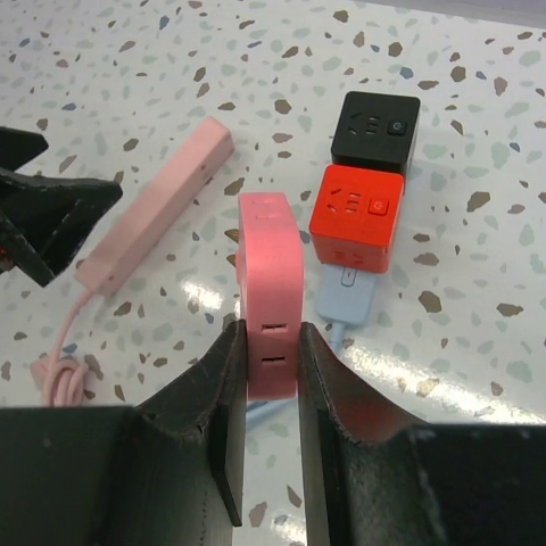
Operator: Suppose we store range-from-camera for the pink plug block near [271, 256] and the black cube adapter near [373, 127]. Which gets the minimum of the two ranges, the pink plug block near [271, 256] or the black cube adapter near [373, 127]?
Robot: the pink plug block
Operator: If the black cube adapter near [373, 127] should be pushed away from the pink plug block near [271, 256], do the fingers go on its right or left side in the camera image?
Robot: left
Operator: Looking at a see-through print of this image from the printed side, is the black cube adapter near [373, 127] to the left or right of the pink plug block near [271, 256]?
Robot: right
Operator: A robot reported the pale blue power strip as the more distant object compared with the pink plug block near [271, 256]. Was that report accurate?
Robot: yes
